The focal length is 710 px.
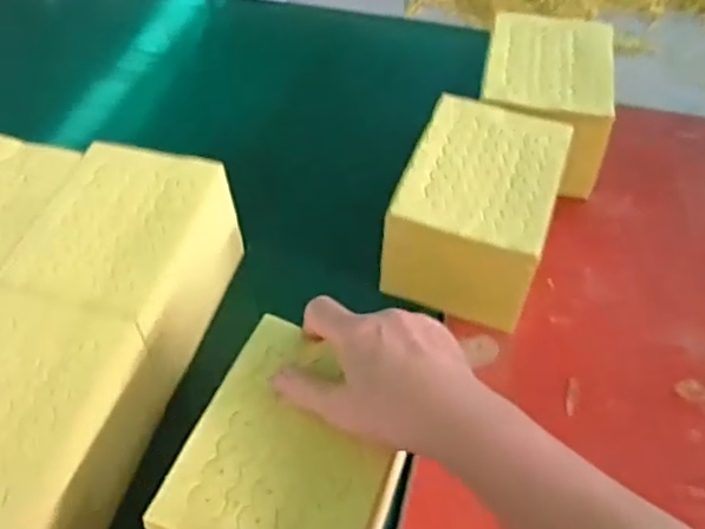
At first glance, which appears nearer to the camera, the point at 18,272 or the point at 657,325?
the point at 18,272

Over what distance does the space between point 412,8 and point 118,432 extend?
7.735ft

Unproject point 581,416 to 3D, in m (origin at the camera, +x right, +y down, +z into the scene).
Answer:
(0.181, 0.120, 0.561)

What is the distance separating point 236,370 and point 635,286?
39.0cm

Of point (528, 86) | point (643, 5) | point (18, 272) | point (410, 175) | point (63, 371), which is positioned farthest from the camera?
point (643, 5)

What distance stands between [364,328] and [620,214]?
1.305ft

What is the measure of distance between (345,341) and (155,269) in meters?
0.172

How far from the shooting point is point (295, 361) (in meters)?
0.463

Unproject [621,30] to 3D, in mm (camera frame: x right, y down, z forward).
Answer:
(921, -802, 2435)

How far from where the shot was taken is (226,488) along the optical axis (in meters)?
0.403

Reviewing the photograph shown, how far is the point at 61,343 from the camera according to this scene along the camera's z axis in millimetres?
464

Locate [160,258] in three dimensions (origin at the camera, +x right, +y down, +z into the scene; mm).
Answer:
(-142, -5, 516)

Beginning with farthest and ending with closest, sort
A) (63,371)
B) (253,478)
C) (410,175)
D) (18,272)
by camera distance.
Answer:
1. (410,175)
2. (18,272)
3. (63,371)
4. (253,478)

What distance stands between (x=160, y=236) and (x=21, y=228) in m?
0.111

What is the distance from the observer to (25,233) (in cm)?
53.4

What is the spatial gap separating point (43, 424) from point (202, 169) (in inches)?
9.28

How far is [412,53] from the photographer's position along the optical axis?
2.797ft

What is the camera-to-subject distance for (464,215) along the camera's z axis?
1.803ft

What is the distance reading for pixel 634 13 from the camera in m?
2.434

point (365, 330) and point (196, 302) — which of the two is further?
point (196, 302)

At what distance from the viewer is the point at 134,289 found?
49.5 cm

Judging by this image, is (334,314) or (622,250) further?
(622,250)

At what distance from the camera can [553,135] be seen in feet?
1.995
